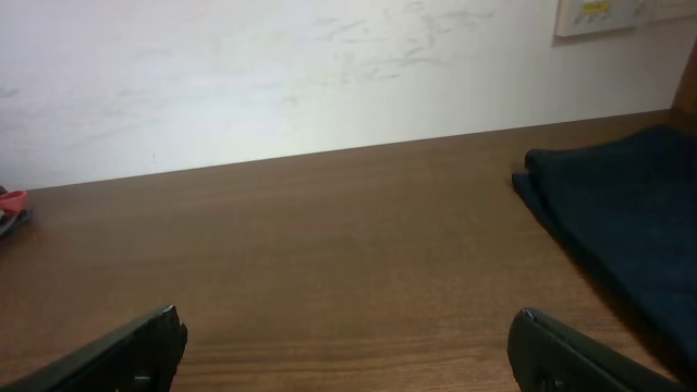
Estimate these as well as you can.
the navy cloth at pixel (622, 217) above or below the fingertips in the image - above
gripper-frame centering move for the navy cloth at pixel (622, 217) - right by 276 mm, down by 95 mm
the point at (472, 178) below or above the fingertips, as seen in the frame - above
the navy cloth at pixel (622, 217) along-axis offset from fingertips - 240 mm
